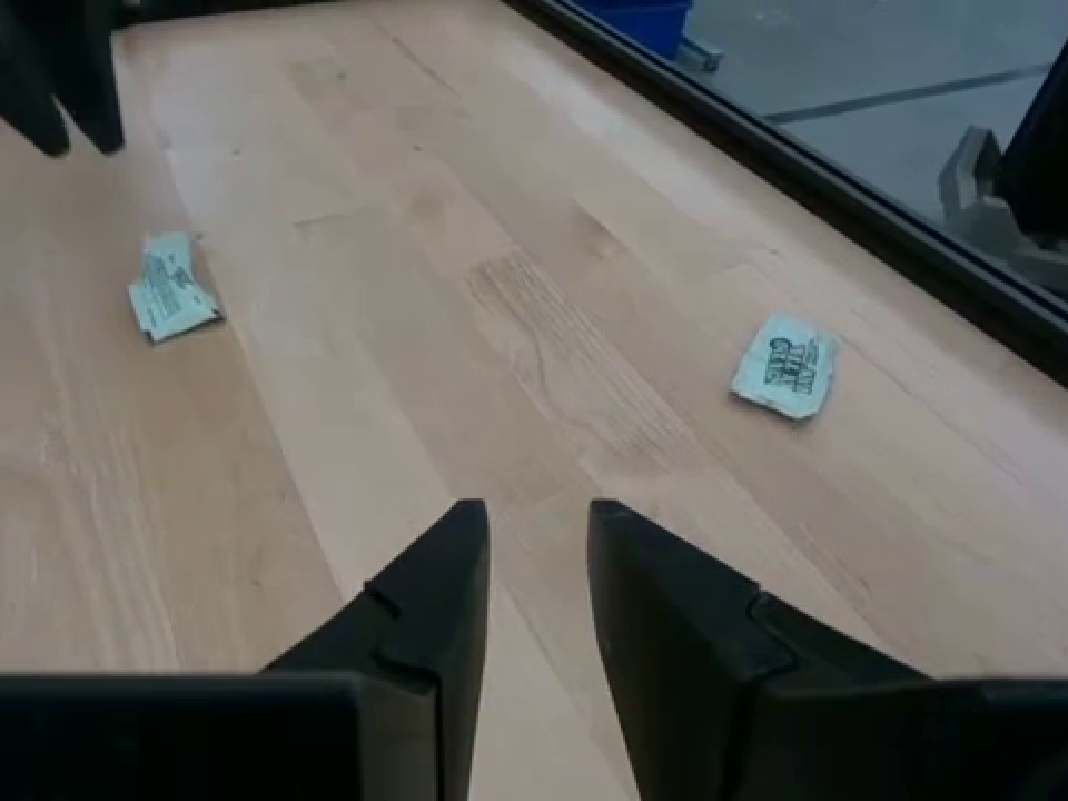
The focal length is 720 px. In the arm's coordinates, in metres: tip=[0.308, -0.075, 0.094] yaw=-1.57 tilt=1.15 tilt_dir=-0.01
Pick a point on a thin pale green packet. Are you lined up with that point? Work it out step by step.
Thin pale green packet: at (788, 359)
Where the gripper would land if lowered straight down: (499, 772)
Error right in the image ≈ 0.125 m
Error up in the image ≈ 0.159 m
Image right, in the arm's axes = (cos(yaw), sin(yaw)) = (cos(-1.57), sin(-1.57)) = (0.001, -1.000)
Image up, in the arm's axes = (-sin(yaw), cos(yaw)) = (1.000, 0.001)
Move = error right × image right + error up × image up = 0.125 × (0.001, -1.000) + 0.159 × (1.000, 0.001) = (0.159, -0.125) m
Target = tip + move = (0.308, -0.075) + (0.159, -0.125) = (0.467, -0.200) m
Length of the move = √(0.159² + (-0.125)²) = 0.202 m
Lined up (within 0.02 m)? 0.202 ≥ 0.02, so no
